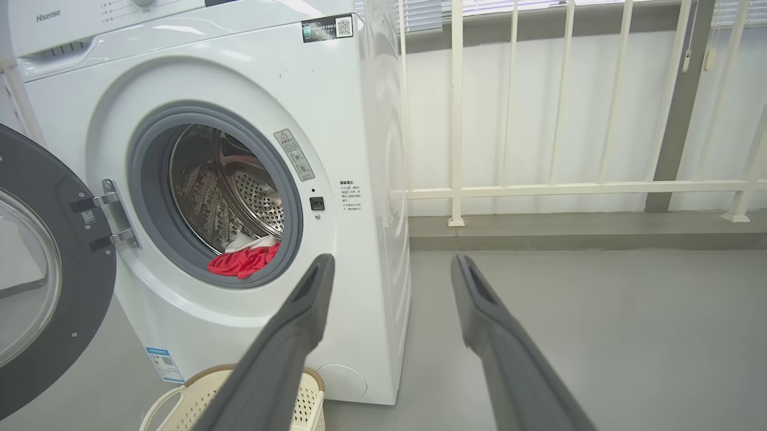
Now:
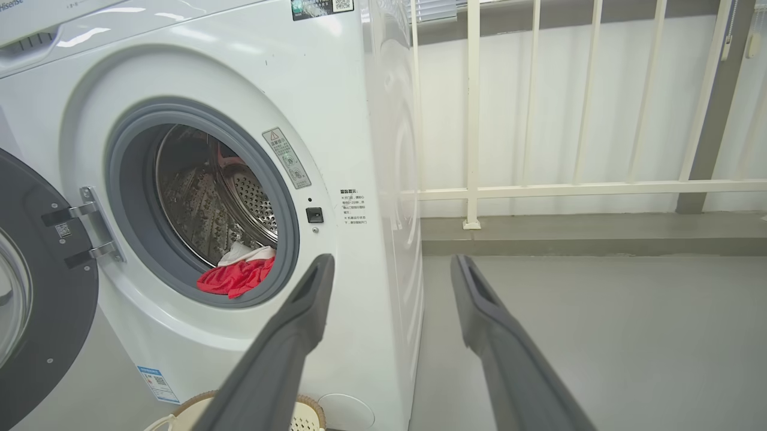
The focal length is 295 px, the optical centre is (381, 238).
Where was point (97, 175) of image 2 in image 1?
[120, 168]
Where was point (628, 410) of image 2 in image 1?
[590, 380]
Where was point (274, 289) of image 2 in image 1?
[279, 270]
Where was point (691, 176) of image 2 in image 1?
[656, 177]
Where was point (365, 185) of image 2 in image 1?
[361, 178]
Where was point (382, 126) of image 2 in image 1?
[375, 129]
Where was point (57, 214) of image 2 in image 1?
[82, 203]
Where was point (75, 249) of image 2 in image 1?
[98, 235]
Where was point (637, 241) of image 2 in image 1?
[607, 236]
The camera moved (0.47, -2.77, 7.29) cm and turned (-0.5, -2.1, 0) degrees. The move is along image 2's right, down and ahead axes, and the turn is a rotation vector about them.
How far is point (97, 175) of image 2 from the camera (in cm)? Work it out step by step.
Match in image 1: (120, 168)
Lens distortion: too large to triangulate
Estimated depth ≈ 45.4 cm
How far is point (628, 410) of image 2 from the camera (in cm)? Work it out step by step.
Match in image 1: (590, 380)
Lens distortion: too large to triangulate
Estimated depth ≈ 56.0 cm
